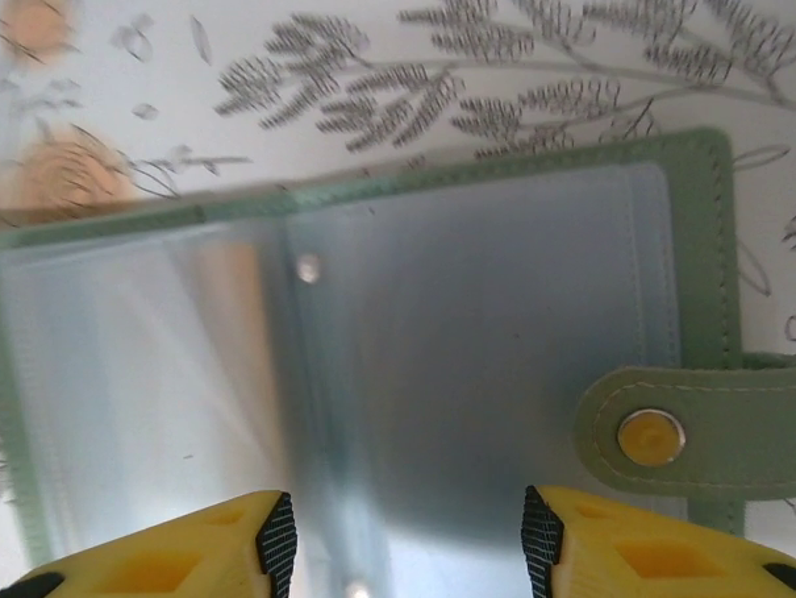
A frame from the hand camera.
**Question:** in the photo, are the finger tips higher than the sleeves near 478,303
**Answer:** No.

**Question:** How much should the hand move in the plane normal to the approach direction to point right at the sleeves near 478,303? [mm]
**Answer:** Right: 14 millimeters / up: 32 millimeters.

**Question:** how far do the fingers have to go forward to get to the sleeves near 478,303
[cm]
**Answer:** 2.2 centimeters.

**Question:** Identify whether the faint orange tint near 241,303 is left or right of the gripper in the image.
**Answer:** Left.

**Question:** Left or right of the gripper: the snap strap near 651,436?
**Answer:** Right.

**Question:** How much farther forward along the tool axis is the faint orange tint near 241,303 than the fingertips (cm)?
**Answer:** 3.1 centimeters.

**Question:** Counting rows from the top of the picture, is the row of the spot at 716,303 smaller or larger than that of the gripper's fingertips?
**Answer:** Smaller.

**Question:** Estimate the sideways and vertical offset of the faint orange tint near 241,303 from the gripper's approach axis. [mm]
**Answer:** Left: 35 millimeters / up: 28 millimeters.

